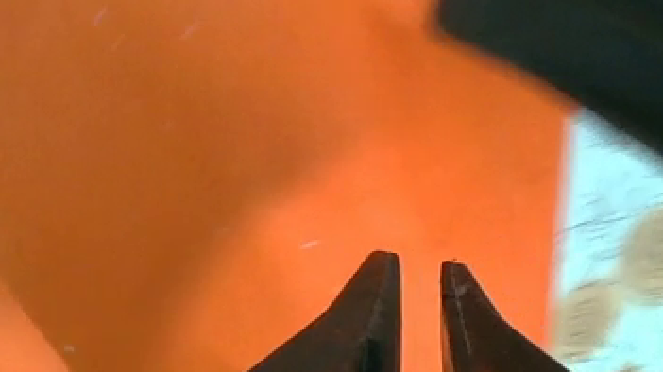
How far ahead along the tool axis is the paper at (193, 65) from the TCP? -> I'd say 5.1 cm.
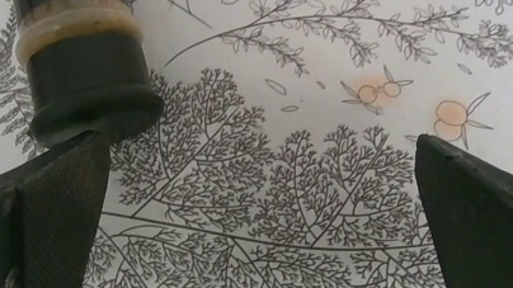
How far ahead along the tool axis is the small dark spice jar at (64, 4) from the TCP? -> I'd say 3.5 cm.
